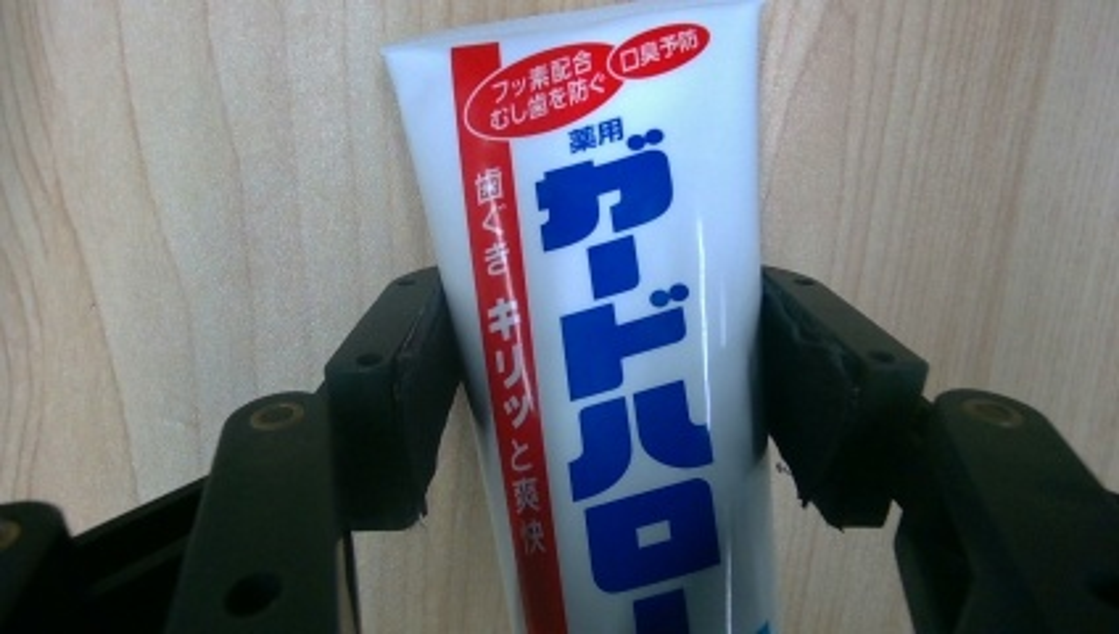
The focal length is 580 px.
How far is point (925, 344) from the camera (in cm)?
10.8
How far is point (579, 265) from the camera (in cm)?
7.5
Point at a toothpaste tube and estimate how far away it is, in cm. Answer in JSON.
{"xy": [581, 112], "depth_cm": 7.6}
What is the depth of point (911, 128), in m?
0.104
